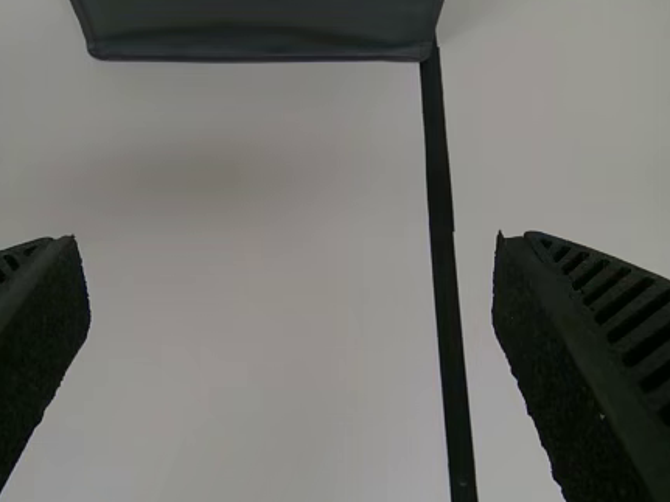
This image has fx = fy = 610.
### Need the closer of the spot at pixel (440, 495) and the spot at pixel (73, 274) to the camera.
spot at pixel (73, 274)

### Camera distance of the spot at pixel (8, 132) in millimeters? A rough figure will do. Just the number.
485

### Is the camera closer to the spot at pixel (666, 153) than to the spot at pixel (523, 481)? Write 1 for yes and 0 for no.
0

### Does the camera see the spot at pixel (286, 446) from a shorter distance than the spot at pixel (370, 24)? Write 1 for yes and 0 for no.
1

